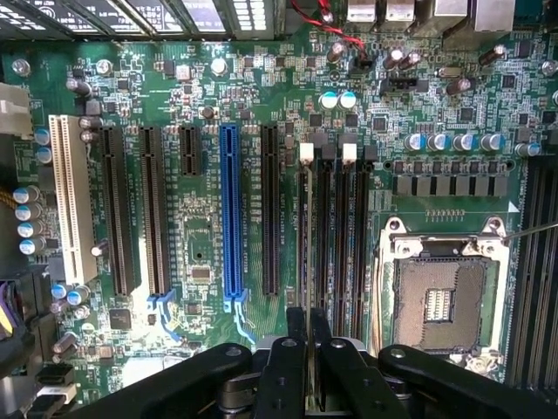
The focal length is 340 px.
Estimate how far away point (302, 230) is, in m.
0.188
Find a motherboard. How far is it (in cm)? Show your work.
Pixel: (214, 187)
Endpoints: (21, 224), (523, 197)
Size in pixels = √((523 - 21)² + (224 - 197)²) = 503 px
Actual size ≈ 26.9 cm
Distance = focal length × actual size / size in pixels = 340 × 26.9 / 503 = 18.2 cm
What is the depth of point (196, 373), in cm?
8.8
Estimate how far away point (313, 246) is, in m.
0.189
